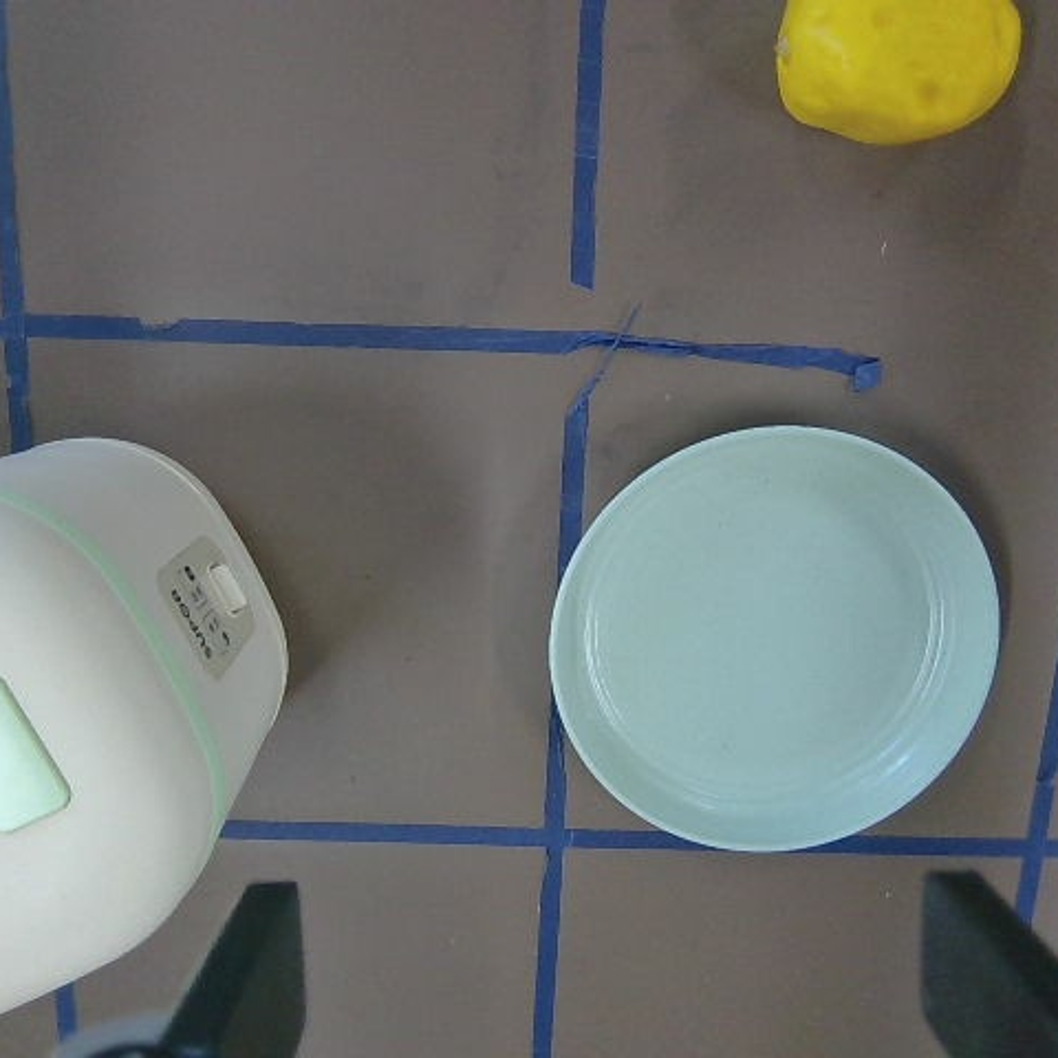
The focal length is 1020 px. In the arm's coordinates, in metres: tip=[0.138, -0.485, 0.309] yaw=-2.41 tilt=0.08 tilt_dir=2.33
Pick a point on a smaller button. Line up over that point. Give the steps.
Smaller button: pixel (223, 591)
Going straight down, the gripper lands at: (556, 539)
Error right in the image ≈ -0.129 m
Error up in the image ≈ -0.003 m
Image right, in the arm's axes = (cos(yaw), sin(yaw)) = (cos(-2.41), sin(-2.41)) = (-0.744, -0.668)
Image up, in the arm's axes = (-sin(yaw), cos(yaw)) = (0.668, -0.744)
Move = error right × image right + error up × image up = -0.129 × (-0.744, -0.668) + (-0.003) × (0.668, -0.744) = (0.094, 0.088) m
Goal = tip + move = (0.138, -0.485) + (0.094, 0.088) = (0.232, -0.397) m
Length of the move = √(0.094² + 0.088²) = 0.129 m
Lined up before moving (within 0.02 m)? 0.129 ≥ 0.02, so no
